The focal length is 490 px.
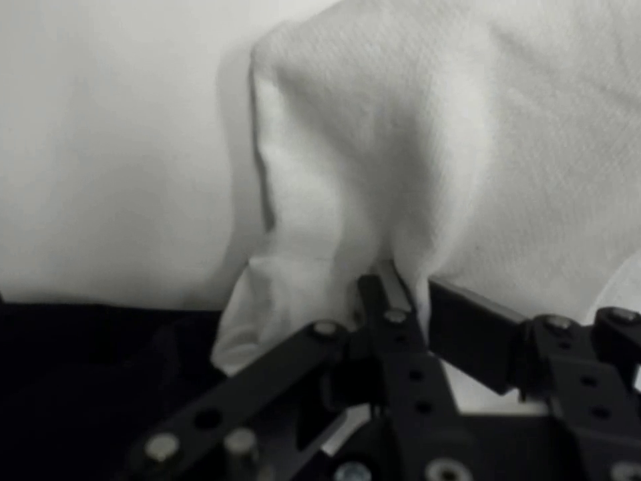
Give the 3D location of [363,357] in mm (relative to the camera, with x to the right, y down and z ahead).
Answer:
(11, 29, 120)

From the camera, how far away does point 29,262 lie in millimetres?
186

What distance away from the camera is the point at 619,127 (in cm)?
15.5

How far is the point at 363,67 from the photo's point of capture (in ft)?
0.494

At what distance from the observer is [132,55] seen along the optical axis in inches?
6.77

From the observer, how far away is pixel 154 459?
0.264ft

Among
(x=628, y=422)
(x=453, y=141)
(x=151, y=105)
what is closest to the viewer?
(x=628, y=422)

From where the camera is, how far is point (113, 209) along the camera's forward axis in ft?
0.595

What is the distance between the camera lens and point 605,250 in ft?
0.519

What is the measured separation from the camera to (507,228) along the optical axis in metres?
0.157

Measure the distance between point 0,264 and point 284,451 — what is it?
14.8 cm

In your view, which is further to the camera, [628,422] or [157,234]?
[157,234]

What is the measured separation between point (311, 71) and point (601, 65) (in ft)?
0.296

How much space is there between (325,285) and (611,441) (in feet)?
0.327

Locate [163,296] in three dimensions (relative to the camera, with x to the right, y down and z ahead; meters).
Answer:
(-0.060, 0.022, 0.186)

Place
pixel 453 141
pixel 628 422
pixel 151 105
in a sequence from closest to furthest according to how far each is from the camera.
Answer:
pixel 628 422, pixel 453 141, pixel 151 105

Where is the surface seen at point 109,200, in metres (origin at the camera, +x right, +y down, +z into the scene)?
(-0.078, -0.015, 0.181)

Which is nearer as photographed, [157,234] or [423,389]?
[423,389]

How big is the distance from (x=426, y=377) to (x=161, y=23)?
14.7 centimetres

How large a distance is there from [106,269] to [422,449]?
0.147 meters

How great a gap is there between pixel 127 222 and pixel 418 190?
0.107 meters

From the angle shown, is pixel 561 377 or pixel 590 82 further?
pixel 590 82

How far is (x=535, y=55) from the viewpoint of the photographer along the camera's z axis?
0.501ft
